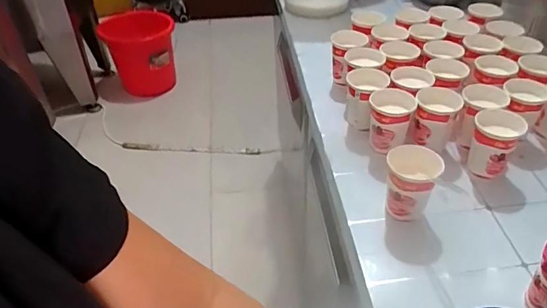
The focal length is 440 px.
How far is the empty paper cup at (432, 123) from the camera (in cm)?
67.3
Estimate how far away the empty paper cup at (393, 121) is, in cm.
66.7
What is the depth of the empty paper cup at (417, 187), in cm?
57.0
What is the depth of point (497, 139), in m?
0.60
